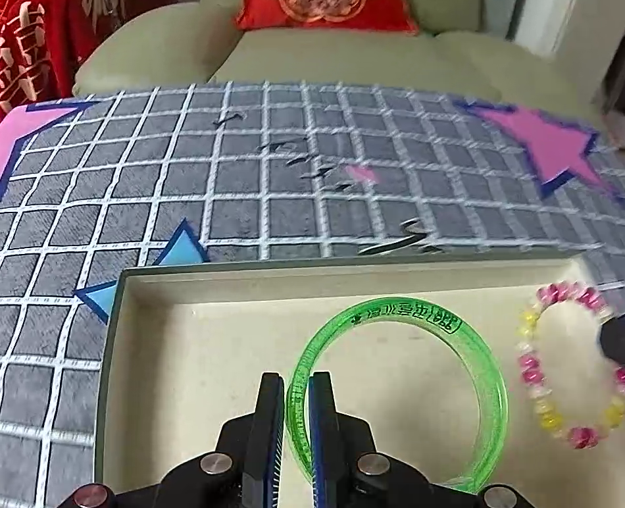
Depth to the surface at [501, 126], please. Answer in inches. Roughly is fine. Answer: 16 in
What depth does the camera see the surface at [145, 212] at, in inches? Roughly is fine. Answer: 11 in
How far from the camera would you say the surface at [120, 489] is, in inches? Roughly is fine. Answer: 6 in
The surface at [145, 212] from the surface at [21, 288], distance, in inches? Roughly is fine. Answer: 4 in
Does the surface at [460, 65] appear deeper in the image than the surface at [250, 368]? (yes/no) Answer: Yes
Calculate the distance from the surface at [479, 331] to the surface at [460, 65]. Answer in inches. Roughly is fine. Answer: 28 in
